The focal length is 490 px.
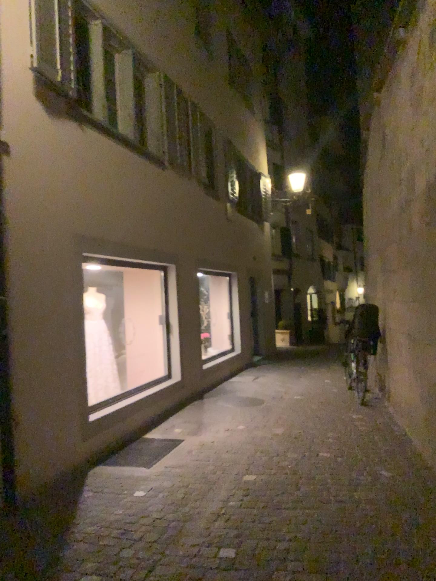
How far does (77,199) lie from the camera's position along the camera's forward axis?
4.83 meters

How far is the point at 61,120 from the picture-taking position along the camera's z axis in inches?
185

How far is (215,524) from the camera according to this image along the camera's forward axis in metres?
3.28

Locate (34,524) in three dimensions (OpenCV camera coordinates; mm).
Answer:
(-1272, 1670, 3387)

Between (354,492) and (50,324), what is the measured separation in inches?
113

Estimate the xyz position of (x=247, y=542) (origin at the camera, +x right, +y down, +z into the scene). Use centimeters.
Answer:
(19, 160, 301)

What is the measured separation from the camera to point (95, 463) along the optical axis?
462cm

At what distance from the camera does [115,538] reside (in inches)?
125

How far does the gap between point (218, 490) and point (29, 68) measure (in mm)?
3842

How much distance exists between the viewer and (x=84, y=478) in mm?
4191

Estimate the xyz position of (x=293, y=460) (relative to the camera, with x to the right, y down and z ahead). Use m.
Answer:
(0.68, 1.58, 4.35)

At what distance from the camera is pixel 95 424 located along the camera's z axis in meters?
4.95

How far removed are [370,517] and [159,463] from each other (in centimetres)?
204

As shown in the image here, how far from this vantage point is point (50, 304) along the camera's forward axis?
440cm

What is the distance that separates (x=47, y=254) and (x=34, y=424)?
1480 millimetres

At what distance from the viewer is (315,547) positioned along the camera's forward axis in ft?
9.46
